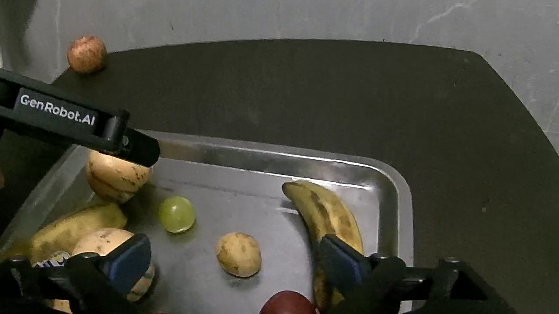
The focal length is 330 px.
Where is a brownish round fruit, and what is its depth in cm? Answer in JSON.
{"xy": [288, 307], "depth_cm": 16.7}
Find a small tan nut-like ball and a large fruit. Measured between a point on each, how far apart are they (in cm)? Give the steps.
Small tan nut-like ball: at (237, 251), depth ~ 20.9 cm
Large fruit: at (322, 209), depth ~ 21.0 cm
Gap across the image ~ 6.3 cm
Depth gap = 21.0 - 20.9 = 0.1 cm
Distance = sqrt(gap across the image**2 + depth gap**2) = sqrt(6.3**2 + 0.1**2) = 6.3 cm
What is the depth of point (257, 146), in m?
0.294
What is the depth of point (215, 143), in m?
0.306
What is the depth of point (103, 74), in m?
0.506
